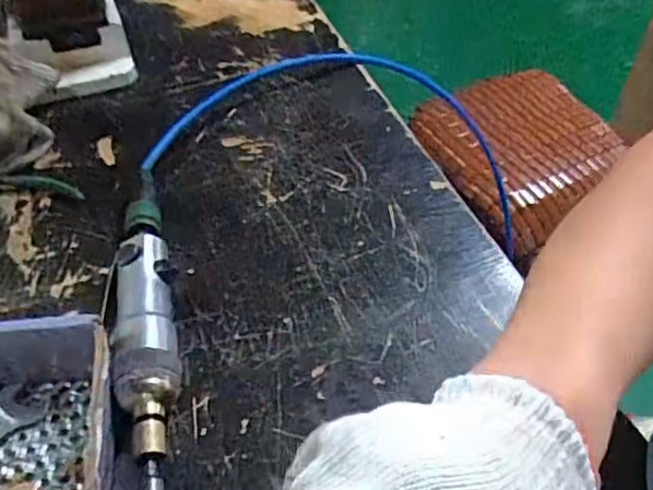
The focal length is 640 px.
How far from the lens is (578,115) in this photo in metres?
1.10

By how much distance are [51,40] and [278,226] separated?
0.34 m

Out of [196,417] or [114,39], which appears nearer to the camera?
[196,417]

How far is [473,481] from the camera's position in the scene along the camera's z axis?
0.556 feet

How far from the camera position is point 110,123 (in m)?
0.65

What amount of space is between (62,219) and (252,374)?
0.764 feet

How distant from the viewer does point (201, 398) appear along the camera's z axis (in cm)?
43.4

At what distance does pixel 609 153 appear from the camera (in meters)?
1.05

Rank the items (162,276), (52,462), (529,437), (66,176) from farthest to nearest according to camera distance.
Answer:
(66,176) → (162,276) → (52,462) → (529,437)

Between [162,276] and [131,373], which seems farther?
[162,276]

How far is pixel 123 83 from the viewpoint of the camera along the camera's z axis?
2.224ft

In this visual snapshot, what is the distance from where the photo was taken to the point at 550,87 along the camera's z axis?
3.860 feet

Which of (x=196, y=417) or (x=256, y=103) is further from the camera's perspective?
(x=256, y=103)

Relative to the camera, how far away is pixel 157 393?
406mm

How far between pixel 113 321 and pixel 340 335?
15.8cm

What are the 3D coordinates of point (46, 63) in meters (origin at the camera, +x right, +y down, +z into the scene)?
(-0.285, -0.185, 0.662)

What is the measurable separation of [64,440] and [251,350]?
131 mm

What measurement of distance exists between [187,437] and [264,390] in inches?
2.29

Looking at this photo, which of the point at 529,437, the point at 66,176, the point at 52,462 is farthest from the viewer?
the point at 66,176

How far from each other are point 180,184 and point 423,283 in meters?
0.24

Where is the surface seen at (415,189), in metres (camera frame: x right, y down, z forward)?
(0.079, -0.049, 0.561)

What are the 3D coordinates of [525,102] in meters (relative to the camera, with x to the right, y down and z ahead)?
(0.359, -0.257, 1.133)

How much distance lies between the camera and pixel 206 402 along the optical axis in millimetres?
432
